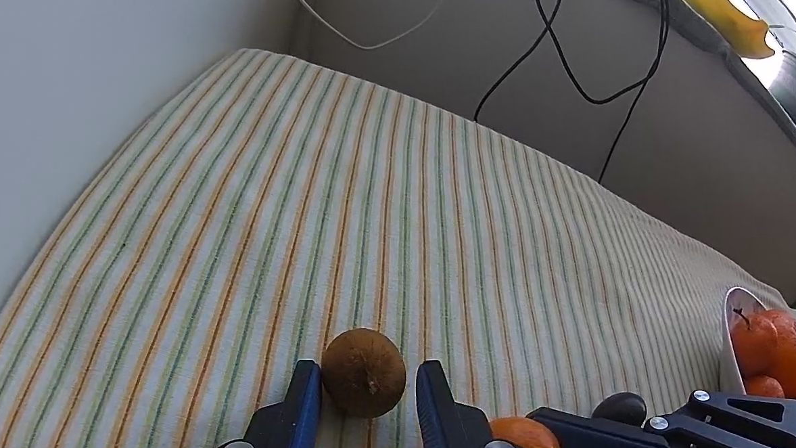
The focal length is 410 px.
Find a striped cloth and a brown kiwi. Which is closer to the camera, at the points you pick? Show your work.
Striped cloth: at (310, 222), depth ≈ 16.8 cm
Brown kiwi: at (362, 382), depth ≈ 11.2 cm
Depths: 11.2 < 16.8
Closer: brown kiwi
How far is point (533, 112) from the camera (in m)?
0.44
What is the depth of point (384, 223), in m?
0.18
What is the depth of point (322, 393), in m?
0.12
